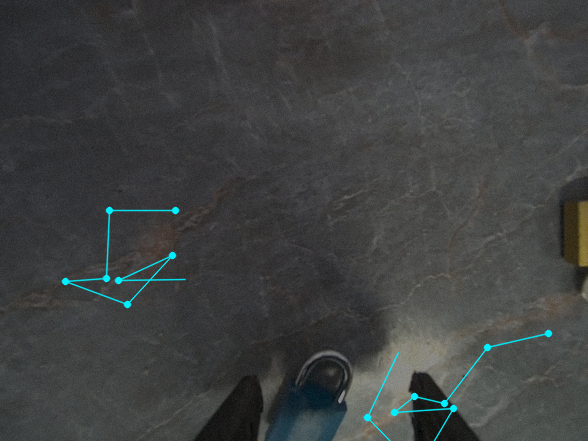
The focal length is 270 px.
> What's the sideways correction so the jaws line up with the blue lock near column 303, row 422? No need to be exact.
Left: 1 cm.
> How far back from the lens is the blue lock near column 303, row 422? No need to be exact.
10 cm.
